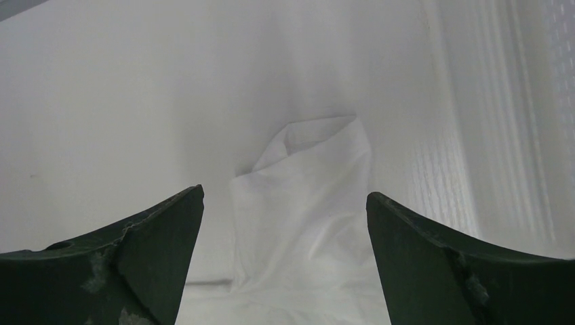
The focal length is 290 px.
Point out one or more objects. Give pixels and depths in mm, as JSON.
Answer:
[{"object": "pale worktop", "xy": [102, 101], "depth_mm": 304}, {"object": "white t-shirt", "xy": [305, 223], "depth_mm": 262}]

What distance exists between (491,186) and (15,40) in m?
0.498

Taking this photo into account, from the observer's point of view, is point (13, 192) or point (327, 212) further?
point (13, 192)

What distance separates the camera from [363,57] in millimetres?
242

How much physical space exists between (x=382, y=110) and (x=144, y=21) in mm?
244

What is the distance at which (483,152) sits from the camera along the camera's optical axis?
8.91 inches

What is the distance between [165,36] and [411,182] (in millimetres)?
264

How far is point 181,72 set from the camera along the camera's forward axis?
0.281 metres

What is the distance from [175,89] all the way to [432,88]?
23.1cm

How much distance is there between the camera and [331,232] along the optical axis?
25.7 cm

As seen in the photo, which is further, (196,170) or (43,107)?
(43,107)

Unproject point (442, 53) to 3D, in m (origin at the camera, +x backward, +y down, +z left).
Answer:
(-0.228, -0.087, -0.120)

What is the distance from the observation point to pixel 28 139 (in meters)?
0.330

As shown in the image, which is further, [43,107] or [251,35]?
[43,107]

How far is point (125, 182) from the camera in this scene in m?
0.303

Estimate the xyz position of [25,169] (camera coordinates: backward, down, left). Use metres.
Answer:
(-0.334, 0.007, 0.304)

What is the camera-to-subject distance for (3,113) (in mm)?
336

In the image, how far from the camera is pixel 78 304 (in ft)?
0.207
